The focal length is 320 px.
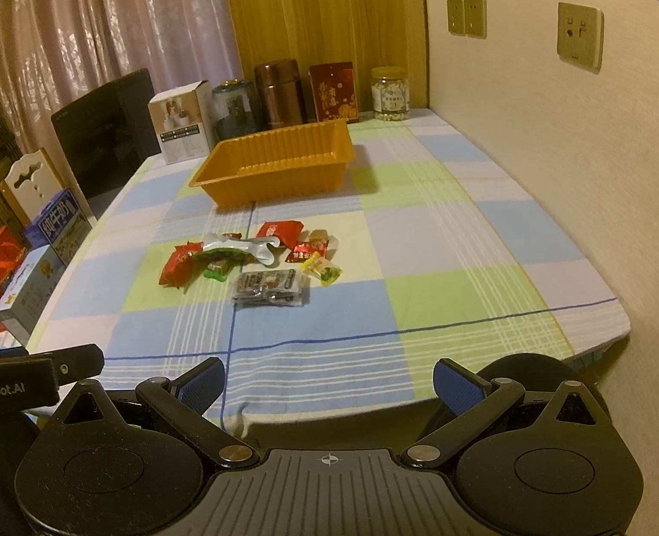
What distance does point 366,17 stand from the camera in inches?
25.50

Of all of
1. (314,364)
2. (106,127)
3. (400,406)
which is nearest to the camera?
(400,406)

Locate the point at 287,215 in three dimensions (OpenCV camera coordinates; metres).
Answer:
(-0.065, -0.081, 0.486)

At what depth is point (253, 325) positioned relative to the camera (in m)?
0.335

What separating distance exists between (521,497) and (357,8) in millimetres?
925

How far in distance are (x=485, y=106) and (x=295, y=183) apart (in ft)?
1.384

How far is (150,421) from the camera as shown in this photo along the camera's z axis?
7.2 centimetres

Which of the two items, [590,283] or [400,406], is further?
[590,283]

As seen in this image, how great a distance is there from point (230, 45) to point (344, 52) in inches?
36.22

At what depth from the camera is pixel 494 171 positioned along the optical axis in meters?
0.529

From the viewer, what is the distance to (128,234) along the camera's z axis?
51.6cm

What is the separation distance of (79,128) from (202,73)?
845 mm

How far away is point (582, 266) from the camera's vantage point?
330 millimetres

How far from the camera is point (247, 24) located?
0.630 metres

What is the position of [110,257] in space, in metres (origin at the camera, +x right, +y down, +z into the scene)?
(-0.384, -0.023, 0.470)

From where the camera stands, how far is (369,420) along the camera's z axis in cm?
25.1

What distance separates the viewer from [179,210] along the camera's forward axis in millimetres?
551

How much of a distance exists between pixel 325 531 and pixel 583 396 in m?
0.077

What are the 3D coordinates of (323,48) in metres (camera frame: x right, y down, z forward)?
(-0.015, -0.578, 0.700)

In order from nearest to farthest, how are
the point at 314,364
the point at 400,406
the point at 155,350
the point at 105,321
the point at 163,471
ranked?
the point at 163,471
the point at 400,406
the point at 314,364
the point at 155,350
the point at 105,321

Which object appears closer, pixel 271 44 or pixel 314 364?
pixel 314 364

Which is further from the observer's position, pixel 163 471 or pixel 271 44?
pixel 271 44

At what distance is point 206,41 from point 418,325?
1.682 m
